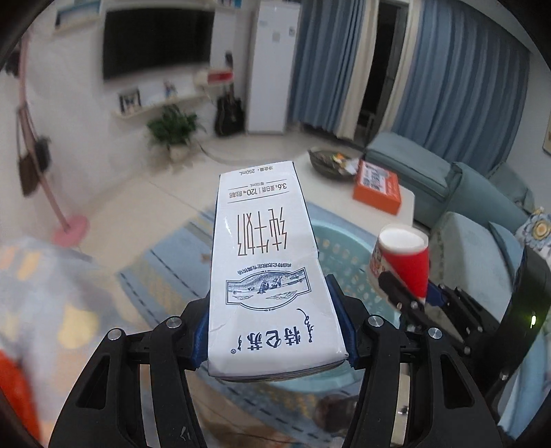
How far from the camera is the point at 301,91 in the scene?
7.214 ft

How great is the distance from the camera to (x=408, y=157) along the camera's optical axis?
1.335 m

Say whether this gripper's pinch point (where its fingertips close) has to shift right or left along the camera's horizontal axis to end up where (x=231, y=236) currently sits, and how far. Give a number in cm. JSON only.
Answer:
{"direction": "left", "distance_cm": 2.4}

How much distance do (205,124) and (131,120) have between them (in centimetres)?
89.6

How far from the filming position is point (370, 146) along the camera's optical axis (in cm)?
138.4

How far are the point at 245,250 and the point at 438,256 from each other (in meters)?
1.345

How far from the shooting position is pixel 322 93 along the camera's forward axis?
6.788ft

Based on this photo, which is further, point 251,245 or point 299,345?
point 251,245

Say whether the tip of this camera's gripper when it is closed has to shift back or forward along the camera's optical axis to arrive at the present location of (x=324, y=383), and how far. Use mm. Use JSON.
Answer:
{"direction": "forward", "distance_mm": 43}

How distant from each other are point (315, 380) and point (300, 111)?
2.778 metres

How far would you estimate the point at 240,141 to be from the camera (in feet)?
7.253

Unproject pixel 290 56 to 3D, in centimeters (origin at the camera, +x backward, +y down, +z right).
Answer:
(-172.4, -184.4, 16.4)

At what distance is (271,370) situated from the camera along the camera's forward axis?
0.065 meters

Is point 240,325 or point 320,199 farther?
point 320,199

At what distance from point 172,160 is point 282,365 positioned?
6.686 feet

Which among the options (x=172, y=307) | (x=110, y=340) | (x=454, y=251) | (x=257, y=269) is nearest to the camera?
(x=110, y=340)

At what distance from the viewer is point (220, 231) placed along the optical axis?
0.120 meters

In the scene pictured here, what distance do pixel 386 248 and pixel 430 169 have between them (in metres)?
1.620

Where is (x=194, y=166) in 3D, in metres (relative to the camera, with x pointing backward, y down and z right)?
(-1.728, -0.545, -0.716)

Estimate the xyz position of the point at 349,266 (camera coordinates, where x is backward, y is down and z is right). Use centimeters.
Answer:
(-34.8, 6.7, 12.9)

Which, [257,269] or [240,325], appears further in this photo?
[257,269]

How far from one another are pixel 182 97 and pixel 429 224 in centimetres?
236.2

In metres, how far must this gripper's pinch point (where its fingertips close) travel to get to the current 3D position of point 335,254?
0.257

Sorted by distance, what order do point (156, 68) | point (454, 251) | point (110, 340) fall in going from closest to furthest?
1. point (110, 340)
2. point (454, 251)
3. point (156, 68)

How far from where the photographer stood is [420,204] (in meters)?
1.297

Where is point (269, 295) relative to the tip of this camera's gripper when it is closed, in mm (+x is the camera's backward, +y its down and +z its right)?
(39, -5, -2)

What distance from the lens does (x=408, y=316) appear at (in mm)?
121
